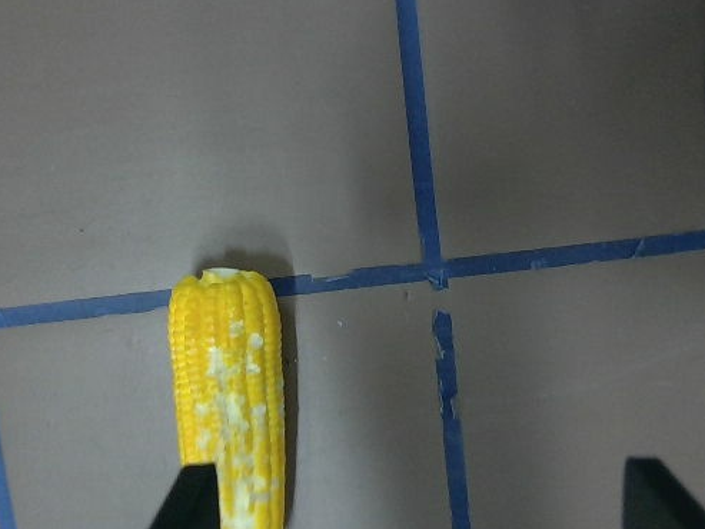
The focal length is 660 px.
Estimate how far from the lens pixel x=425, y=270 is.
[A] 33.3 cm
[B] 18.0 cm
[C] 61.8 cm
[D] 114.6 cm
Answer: A
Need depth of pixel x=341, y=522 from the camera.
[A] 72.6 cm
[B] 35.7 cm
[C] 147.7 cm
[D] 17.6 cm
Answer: B
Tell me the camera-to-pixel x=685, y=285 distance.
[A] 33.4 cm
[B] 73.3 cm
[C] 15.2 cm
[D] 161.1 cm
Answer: A
